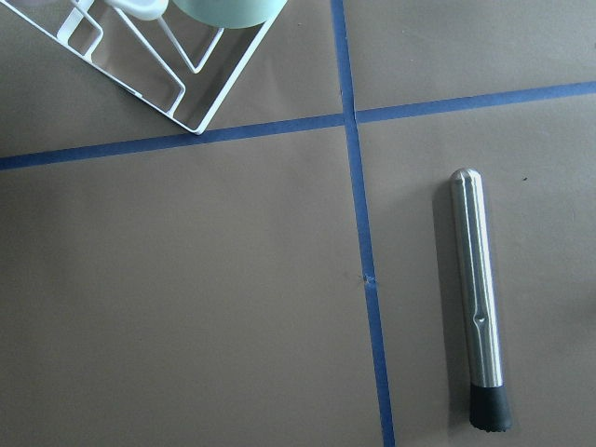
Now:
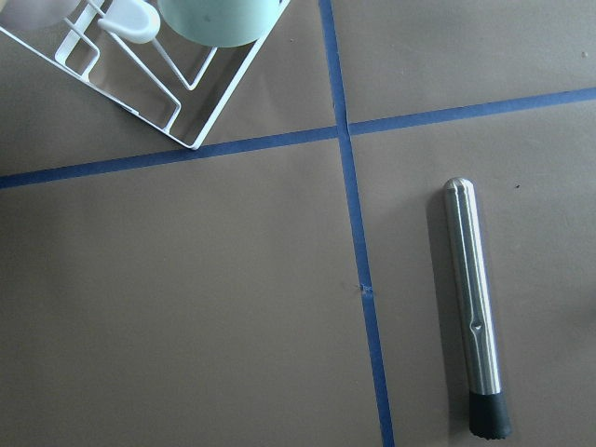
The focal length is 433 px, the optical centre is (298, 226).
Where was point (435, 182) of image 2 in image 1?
[442, 173]
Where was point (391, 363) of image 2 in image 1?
[393, 354]
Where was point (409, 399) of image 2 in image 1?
[410, 390]
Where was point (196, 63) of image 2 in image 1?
[202, 45]
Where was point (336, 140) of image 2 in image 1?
[343, 127]
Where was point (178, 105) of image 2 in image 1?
[182, 88]
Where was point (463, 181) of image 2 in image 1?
[470, 172]
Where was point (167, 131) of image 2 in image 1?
[170, 115]
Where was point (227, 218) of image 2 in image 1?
[230, 205]
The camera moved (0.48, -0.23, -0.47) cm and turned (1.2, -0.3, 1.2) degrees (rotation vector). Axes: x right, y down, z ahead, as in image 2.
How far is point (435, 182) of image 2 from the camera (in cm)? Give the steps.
In image 1: (442, 173)
Lens distortion: small
With the camera's turn undone = (442, 173) rotated by (-1.2, 0.3, -1.2) degrees = (443, 179)
Parallax in x = 443 − 435 = 8 px, too small to triangulate
Depth ≈ 35.8 cm
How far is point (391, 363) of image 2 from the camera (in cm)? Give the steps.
In image 1: (393, 354)
Lens distortion: small
With the camera's turn undone = (393, 354) rotated by (-1.2, 0.3, -1.2) degrees = (399, 362)
Parallax in x = 399 − 391 = 8 px, too small to triangulate
Depth ≈ 36.3 cm
